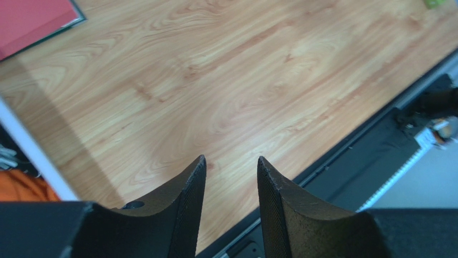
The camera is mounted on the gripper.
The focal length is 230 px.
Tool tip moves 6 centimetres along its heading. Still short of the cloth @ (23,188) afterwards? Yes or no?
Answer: no
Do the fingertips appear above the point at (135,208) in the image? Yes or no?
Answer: yes
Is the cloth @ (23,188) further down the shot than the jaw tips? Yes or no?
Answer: yes
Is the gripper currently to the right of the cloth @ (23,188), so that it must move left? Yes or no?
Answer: yes
